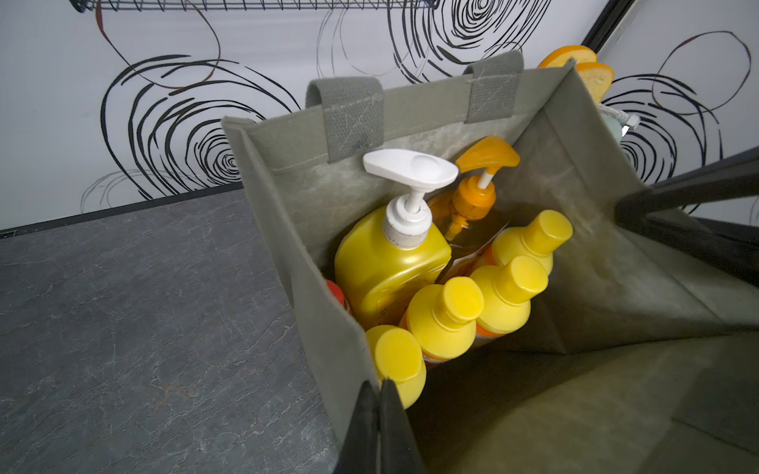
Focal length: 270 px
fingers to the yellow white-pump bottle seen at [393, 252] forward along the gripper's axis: 11.6 centimeters
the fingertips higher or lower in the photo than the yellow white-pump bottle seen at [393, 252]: Lower
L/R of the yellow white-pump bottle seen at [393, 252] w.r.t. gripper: Right
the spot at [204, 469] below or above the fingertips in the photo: Below
